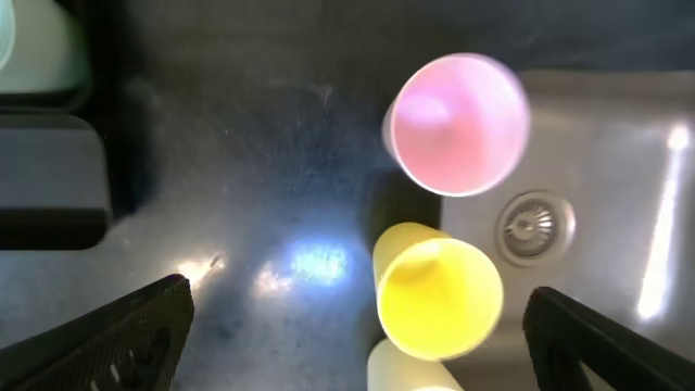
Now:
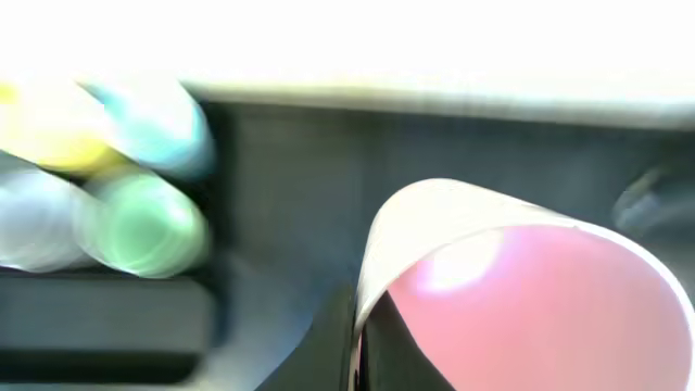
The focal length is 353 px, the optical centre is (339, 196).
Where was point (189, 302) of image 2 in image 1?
[81, 147]
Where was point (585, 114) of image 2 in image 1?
out of view
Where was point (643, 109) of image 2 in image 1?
out of view
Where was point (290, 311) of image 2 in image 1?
[220, 157]
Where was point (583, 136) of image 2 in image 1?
out of view
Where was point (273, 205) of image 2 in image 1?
[182, 8]
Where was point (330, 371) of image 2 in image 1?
on the gripper
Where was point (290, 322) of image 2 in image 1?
[221, 170]
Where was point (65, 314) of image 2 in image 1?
out of view
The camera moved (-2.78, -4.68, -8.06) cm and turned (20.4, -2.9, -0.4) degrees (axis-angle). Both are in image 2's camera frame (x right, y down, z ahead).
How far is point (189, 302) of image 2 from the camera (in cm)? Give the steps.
In image 1: (81, 147)
Lens distortion: small
Corrected for the turn = (81, 147) rotated by (-20.4, 2.9, 0.4) degrees = (104, 272)
Shift in x = 104 - 189 = -85 px
Pixels from centre = 104 - 339 = -235 px
Depth = (focal length * move right - pixels from centre * move ahead) / shift = (353 * (-2.78) - (-235) * (-8.06)) / (-85) = (-981.34 - 1894.1) / (-85) = -2875.44 / (-85) = 33.8 cm
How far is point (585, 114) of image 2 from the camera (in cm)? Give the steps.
In image 1: out of view, so can't triangulate
Estimated depth ≈ 36.4 cm
